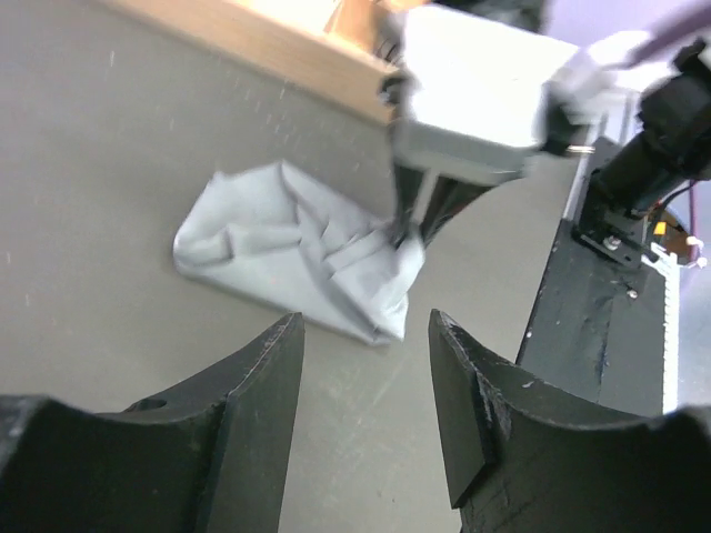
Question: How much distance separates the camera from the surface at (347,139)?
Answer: 36.7 cm

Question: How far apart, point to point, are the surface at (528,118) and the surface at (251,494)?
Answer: 12.1 cm

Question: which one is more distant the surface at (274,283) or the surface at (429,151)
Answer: the surface at (274,283)

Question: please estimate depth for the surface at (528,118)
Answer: 12.7 cm

